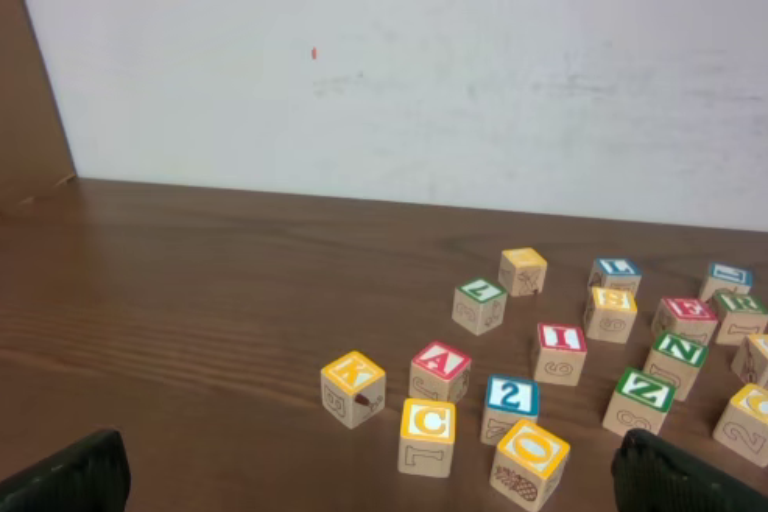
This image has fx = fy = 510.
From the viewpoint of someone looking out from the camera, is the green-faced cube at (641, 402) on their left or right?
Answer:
right
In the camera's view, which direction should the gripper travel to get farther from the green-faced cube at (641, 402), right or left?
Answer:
left
